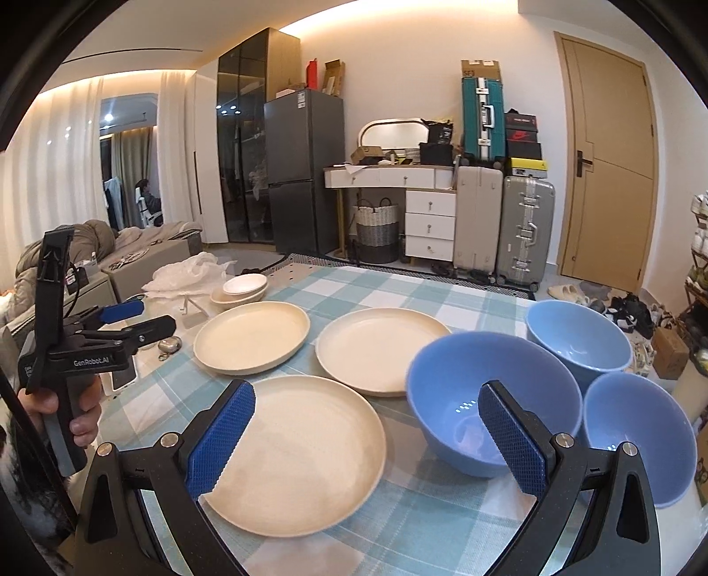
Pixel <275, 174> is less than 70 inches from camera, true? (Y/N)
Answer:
N
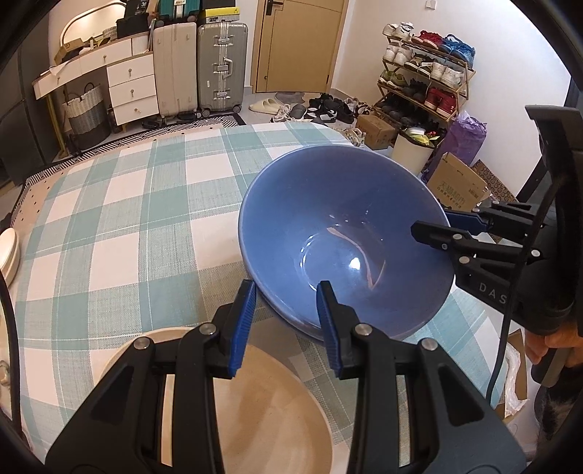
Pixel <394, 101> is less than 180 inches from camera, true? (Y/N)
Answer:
Y
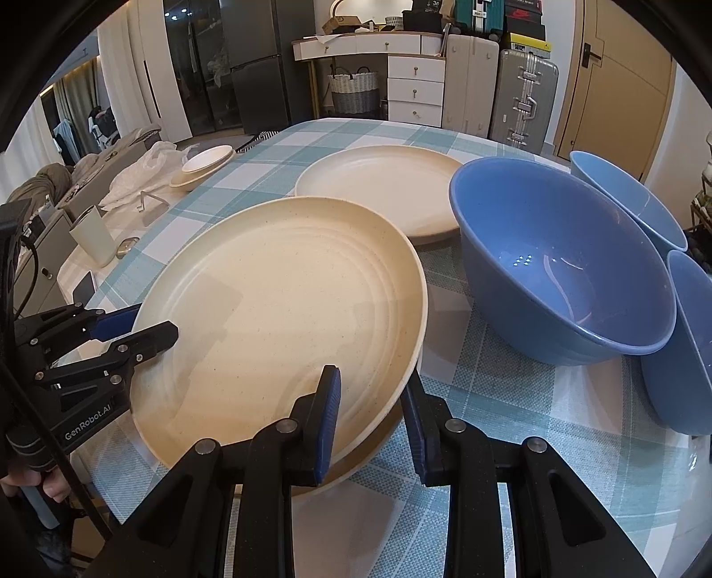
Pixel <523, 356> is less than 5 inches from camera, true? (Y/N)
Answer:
N
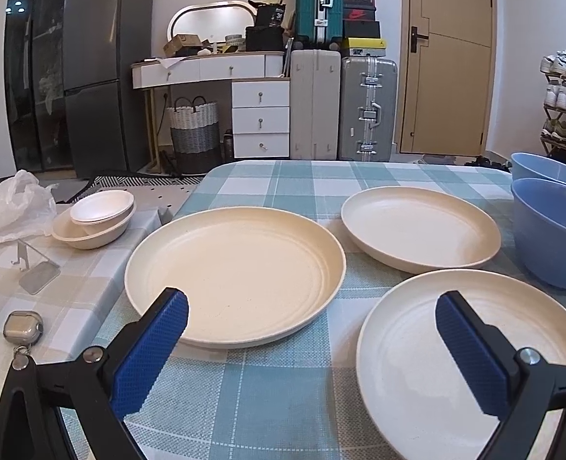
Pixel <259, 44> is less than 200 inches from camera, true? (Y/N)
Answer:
Y
